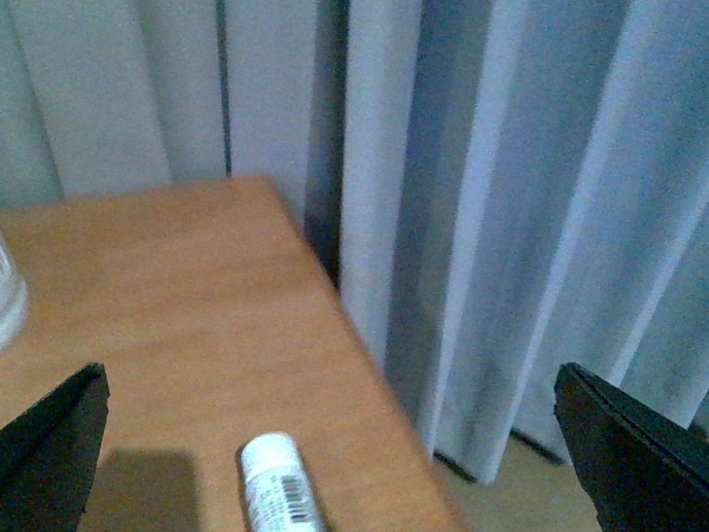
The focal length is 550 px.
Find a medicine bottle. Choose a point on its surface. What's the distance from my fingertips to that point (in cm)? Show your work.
Where the fingertips would meet: at (326, 384), depth ≈ 10.0 cm
Medicine bottle: at (285, 506), depth ≈ 23.5 cm
Ahead = object depth − fingertip depth = 23.5 − 10.0 = 13.5 cm
Right of the fingertips ≈ -0.7 cm
Down from the fingertips ≈ 8.3 cm
Distance = √(ahead² + right² + down²) = √(13.5² + (-0.7)² + 8.3²) = 15.9 cm
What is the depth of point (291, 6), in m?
0.441
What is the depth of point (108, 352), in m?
0.348
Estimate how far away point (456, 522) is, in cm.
25.2
